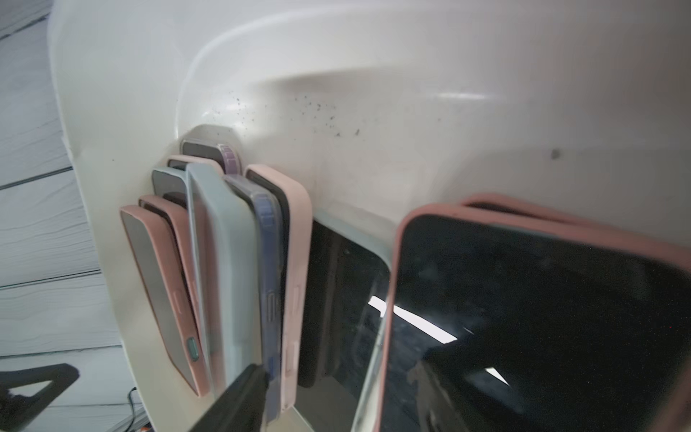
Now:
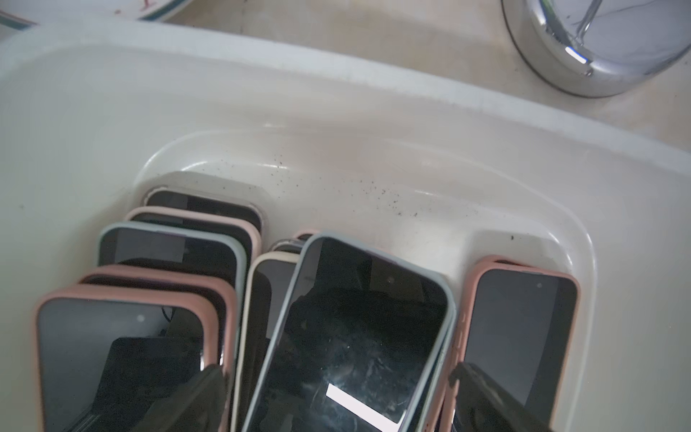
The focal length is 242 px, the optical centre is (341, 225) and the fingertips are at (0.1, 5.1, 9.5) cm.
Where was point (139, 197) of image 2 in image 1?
[179, 150]
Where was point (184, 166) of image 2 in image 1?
[199, 119]
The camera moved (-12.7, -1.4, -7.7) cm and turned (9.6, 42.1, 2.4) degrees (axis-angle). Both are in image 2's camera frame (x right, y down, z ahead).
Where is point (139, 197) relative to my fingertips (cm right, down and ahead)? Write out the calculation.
Same point in image 1: (179, 150)
Lens distortion: small
Without the rotation = (179, 150) rotated by (-9.6, -42.1, -2.4) degrees = (-550, 111)
Parallax in x = -550 − 139 = -689 px
Pixels from centre = -550 − 341 = -891 px
Depth = (focal length × move right − pixels from centre × move ahead) ÷ parallax = (242 × (-12.7) − (-891) × (-7.7)) ÷ (-689) = (-3073.4 − 6860.7) ÷ (-689) = -9934.1 ÷ (-689) = 14.4 cm
Right of the camera = (x − centre x) × depth ÷ focal length = (139 − 341) × 14.4 ÷ 242 = -12.0 cm
Down from the camera = (y − centre y) × depth ÷ focal length = (197 − 225) × 14.4 ÷ 242 = -1.7 cm
Offset = (right, down, depth) − fingertips = (-12.0, -1.7, 14.4) − (0.1, 5.1, 9.5) = (-12.1, -6.8, 4.9) cm
Between the fingers? no
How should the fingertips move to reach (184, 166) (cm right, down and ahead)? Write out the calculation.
Same point in image 1: (199, 119)
Lens distortion: small
Without the rotation = (199, 119) rotated by (-9.6, -42.1, -2.4) degrees = (-356, 56)
Parallax in x = -356 − 184 = -540 px
Pixels from centre = -356 − 341 = -697 px
Depth = (focal length × move right − pixels from centre × move ahead) ÷ parallax = (242 × (-12.7) − (-697) × (-7.7)) ÷ (-540) = (-3073.4 − 5366.9) ÷ (-540) = -8440.3 ÷ (-540) = 15.6 cm
Right of the camera ≈ -10.1 cm
Down from the camera ≈ -3.5 cm
Offset = (right, down, depth) − fingertips = (-10.1, -3.5, 15.6) − (0.1, 5.1, 9.5) = (-10.2, -8.6, 6.1) cm
Between the fingers? no
